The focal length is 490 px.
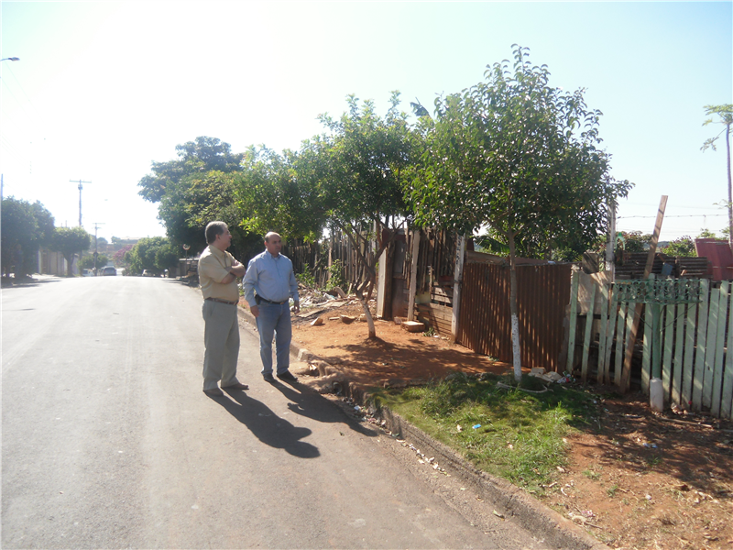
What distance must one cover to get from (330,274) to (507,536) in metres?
13.9

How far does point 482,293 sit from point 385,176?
2533 mm

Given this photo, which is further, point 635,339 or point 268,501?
point 635,339

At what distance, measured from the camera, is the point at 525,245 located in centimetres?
668

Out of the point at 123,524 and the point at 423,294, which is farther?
the point at 423,294

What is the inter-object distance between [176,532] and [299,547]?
2.48 feet

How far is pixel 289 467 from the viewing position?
12.7 ft

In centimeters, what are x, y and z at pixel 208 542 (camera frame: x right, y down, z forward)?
(-92, 155, 284)

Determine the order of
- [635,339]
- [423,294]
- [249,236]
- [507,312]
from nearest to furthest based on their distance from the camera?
[635,339], [507,312], [423,294], [249,236]

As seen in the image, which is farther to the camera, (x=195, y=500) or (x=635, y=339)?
(x=635, y=339)

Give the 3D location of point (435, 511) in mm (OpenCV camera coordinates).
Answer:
(474, 1618, 3348)

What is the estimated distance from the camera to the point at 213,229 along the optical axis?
5.78m

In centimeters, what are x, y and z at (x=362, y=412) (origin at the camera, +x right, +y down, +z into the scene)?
(-5, 153, 541)

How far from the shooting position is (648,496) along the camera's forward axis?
10.5 ft

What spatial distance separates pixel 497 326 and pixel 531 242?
1.56 m

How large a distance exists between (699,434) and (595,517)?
1899mm

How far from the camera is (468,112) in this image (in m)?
5.38

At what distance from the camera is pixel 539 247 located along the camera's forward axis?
6566 millimetres

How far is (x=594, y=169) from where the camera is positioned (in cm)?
523

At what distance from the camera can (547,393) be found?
5312 millimetres

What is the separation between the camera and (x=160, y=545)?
9.14 ft

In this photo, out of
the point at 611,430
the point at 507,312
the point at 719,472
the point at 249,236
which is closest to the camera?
the point at 719,472

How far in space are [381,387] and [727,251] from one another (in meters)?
7.40
